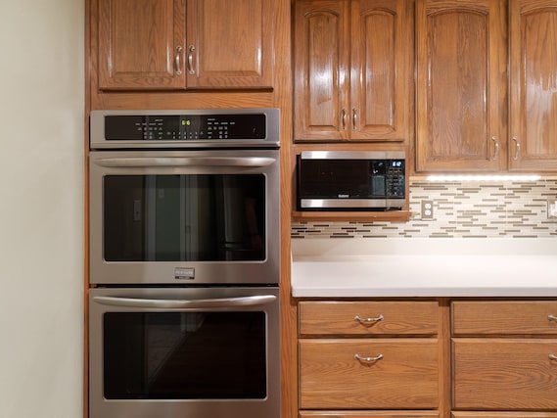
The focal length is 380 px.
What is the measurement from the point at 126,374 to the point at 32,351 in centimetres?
41

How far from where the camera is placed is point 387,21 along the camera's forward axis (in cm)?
181

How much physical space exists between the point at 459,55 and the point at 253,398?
1.77m

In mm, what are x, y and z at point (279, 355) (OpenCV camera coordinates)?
(3, 556, 1457)

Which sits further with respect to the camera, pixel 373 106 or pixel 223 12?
pixel 373 106

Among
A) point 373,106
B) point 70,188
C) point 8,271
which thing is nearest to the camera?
point 8,271

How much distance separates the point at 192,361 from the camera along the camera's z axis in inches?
57.4

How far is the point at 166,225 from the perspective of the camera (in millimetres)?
1448

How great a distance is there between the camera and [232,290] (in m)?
1.45

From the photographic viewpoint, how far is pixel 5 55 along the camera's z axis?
101 cm

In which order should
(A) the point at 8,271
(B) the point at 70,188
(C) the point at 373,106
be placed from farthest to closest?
(C) the point at 373,106 > (B) the point at 70,188 > (A) the point at 8,271

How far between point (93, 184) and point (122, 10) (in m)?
0.68

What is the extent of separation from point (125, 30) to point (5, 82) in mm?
600

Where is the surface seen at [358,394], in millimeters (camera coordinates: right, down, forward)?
(303, 699, 1457)

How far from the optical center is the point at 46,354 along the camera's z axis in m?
1.21

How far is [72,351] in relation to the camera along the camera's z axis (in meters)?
1.38

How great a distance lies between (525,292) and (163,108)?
5.03 ft

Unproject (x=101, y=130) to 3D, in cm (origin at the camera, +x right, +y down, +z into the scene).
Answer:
(-67, -30, 145)

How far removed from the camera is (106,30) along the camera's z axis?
57.9 inches

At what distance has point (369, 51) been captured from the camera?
5.91ft

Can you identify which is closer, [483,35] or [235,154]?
[235,154]

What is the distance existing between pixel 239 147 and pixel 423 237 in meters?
1.21

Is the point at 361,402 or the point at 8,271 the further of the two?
the point at 361,402
